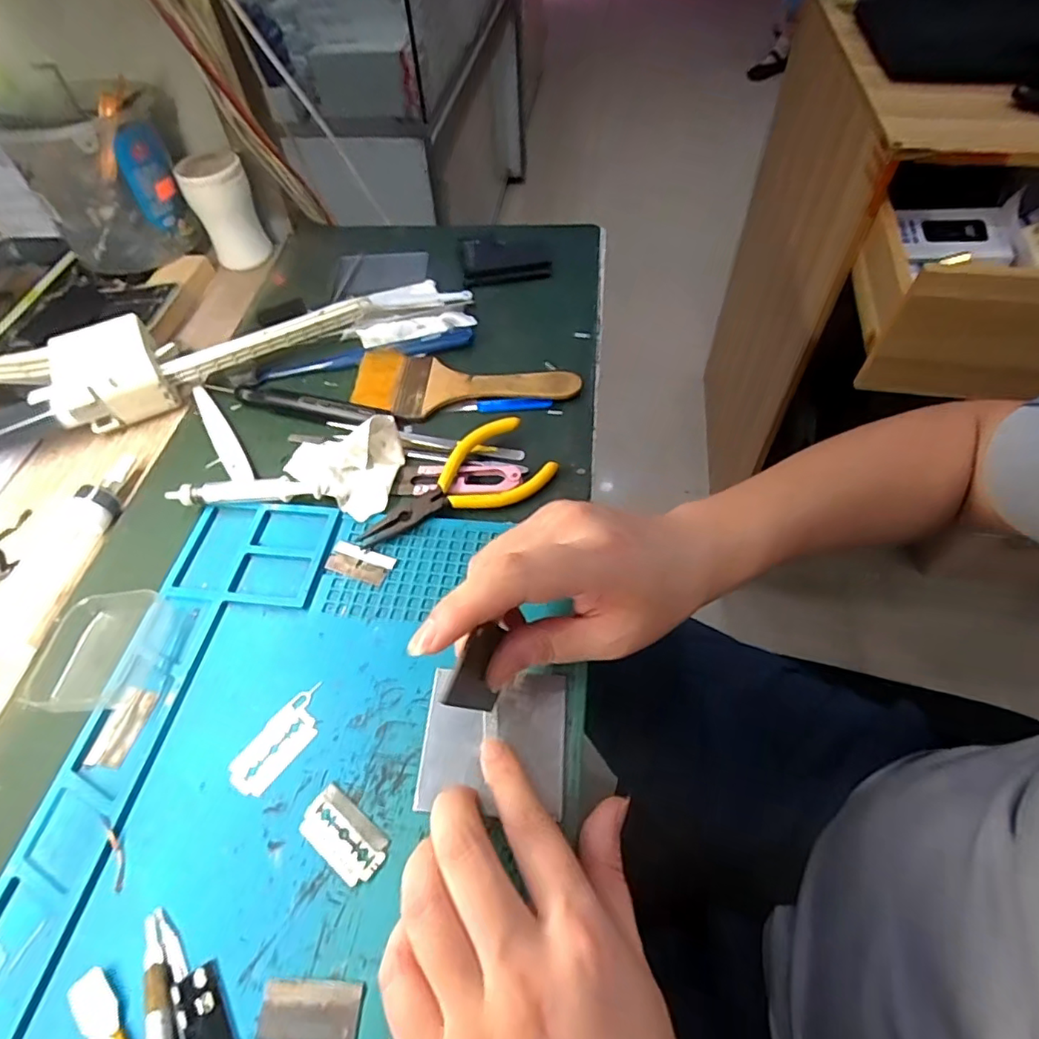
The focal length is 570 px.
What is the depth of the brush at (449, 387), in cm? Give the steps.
Edge pixels: (358, 367), (578, 394)
True size across the line of sight ≈ 16.2 cm
Size in the image = √((578 − 358)² + (394 − 367)²) = 222 px
Distance from the camera = focal length × true size ÷ size in the image = 570 × 16.2 ÷ 222 = 41.6 cm
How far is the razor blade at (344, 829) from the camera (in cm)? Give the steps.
Edge pixels: (310, 803), (377, 871)
True size across the line of sight ≈ 4.2 cm
Size in the image = √((377 − 310)² + (871 − 803)²) = 95 px
Distance from the camera = focal length × true size ÷ size in the image = 570 × 4.2 ÷ 95 = 25.2 cm
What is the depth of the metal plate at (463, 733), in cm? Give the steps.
Edge pixels: (557, 674), (557, 823)
True size across the line of sight ≈ 7.2 cm
Size in the image = 823 − 674 = 149 px
Distance from the camera = focal length × true size ÷ size in the image = 570 × 7.2 ÷ 149 = 27.5 cm
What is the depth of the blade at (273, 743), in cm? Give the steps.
Edge pixels: (308, 710), (235, 789)
True size across the line of sight ≈ 5.2 cm
Size in the image = √((308 − 235)² + (789 − 710)²) = 108 px
Distance from the camera = focal length × true size ÷ size in the image = 570 × 5.2 ÷ 108 = 27.4 cm
